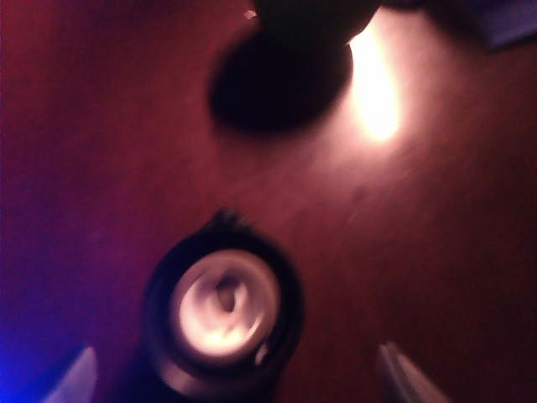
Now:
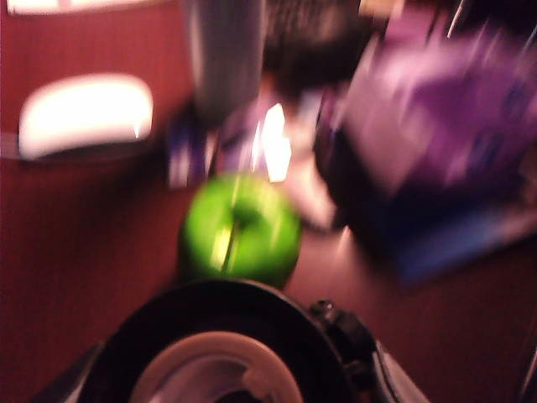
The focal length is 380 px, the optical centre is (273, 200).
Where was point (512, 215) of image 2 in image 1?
out of view
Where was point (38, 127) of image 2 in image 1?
out of view
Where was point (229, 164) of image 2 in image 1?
out of view
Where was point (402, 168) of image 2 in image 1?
out of view
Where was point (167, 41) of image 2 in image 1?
out of view
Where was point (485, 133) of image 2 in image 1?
out of view
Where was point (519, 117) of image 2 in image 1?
out of view
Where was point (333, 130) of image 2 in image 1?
out of view
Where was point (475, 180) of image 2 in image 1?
out of view
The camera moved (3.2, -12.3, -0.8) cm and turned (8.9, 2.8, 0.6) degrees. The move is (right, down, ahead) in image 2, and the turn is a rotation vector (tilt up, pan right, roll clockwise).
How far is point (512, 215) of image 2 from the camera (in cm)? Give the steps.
Same point in image 1: out of view, so can't triangulate
Depth by eye: about 31.6 cm
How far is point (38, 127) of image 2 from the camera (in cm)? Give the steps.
Same point in image 1: out of view, so can't triangulate
Depth by eye: about 33.9 cm
